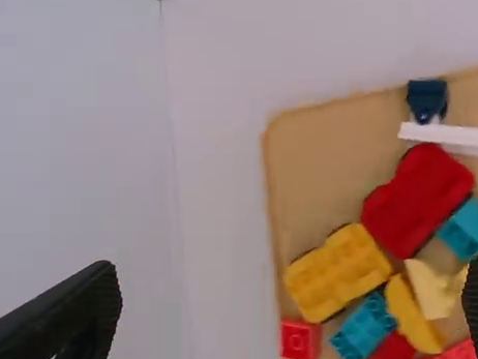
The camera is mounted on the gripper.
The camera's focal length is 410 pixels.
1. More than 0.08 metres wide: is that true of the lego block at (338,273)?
no
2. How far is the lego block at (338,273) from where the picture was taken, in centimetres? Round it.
Somewhere near 36 centimetres.
